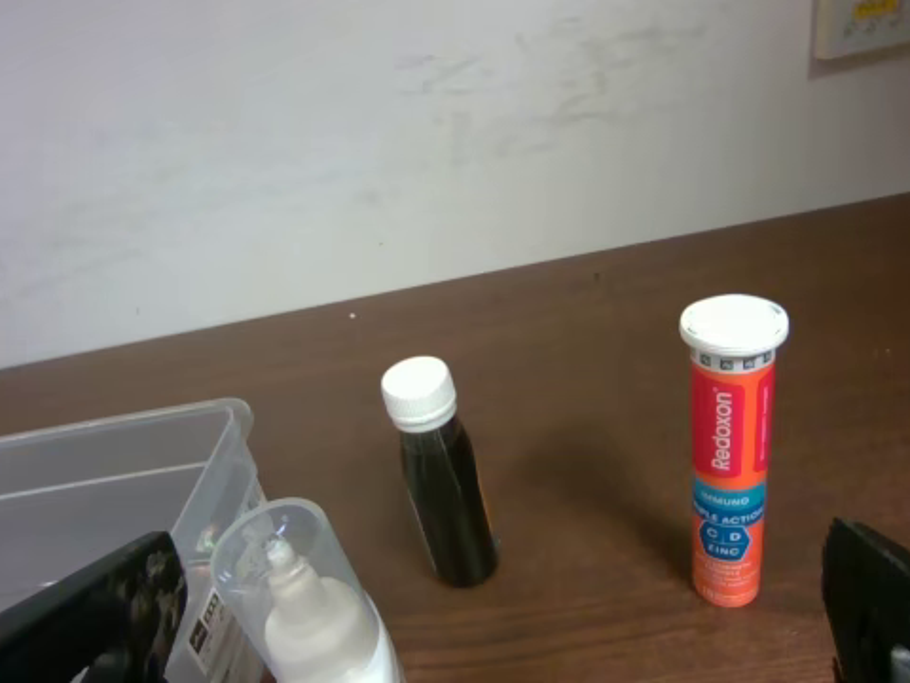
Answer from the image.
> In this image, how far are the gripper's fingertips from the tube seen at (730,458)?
15.7 cm.
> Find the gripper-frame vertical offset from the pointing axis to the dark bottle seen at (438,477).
9.5 cm down.
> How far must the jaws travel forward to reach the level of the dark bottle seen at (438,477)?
14.7 cm.
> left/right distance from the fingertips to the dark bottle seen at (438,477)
1.8 cm left.
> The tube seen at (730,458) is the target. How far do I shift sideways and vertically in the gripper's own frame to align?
9.1 cm right / 6.0 cm down.
